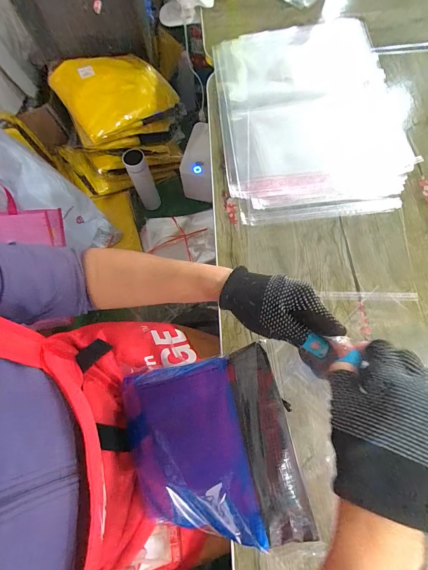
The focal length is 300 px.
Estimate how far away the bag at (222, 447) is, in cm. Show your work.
Edges: (216, 357), (266, 552)
Physical size ≈ 24.1 cm
Size in pixels = √((266 − 216)² + (552 − 357)²) = 201 px
Depth = focal length × physical size / size in pixels = 300 × 24.1 / 201 = 36.0 cm
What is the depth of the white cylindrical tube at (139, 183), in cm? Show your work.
Edges: (129, 149), (154, 210)
Physical size ≈ 20.8 cm
Size in pixels = √((154 − 129)² + (210 − 149)²) = 66 px
Depth = focal length × physical size / size in pixels = 300 × 20.8 / 66 = 94.5 cm
